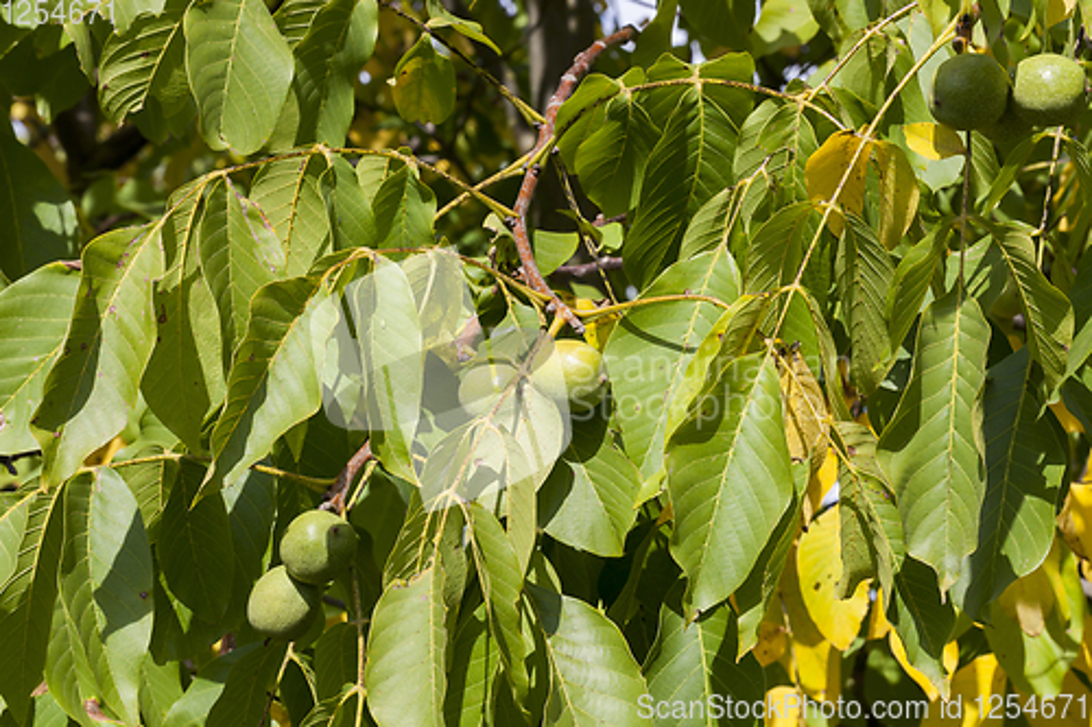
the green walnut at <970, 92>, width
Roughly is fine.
About 42mm
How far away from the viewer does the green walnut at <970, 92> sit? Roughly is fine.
About 631mm
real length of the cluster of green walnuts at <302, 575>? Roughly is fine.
About 79mm
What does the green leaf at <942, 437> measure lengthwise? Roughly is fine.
About 155mm
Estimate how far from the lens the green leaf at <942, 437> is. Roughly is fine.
About 646mm
